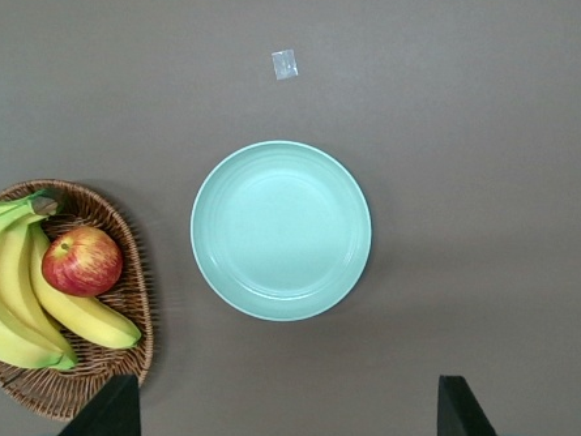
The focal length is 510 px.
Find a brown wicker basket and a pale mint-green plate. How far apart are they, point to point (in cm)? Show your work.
Brown wicker basket: pixel (55, 394), depth ≈ 58.5 cm
Pale mint-green plate: pixel (280, 216), depth ≈ 56.5 cm
Offset in the image plane ≈ 33.7 cm
Depth offset = 58.5 - 56.5 = 2.0 cm
Total distance = √(offset in the image plane² + depth offset²) = √(33.7² + 2.0²) = 33.8 cm
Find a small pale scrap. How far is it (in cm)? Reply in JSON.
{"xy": [282, 59], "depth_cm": 55.4}
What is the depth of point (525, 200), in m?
0.549
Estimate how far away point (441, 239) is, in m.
0.560
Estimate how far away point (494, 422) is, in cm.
57.4
